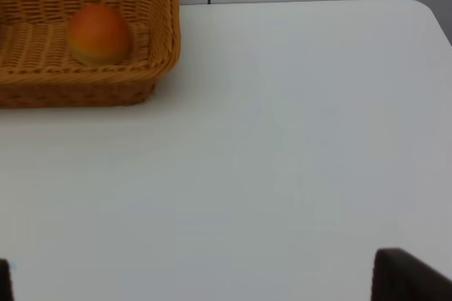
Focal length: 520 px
**Question:** left or right of the jaws: the tan basket near x=29, y=82
**Answer:** left

**Question:** Tell me how much farther the gripper must advance to line up with the tan basket near x=29, y=82.
**Answer:** 36.9 cm

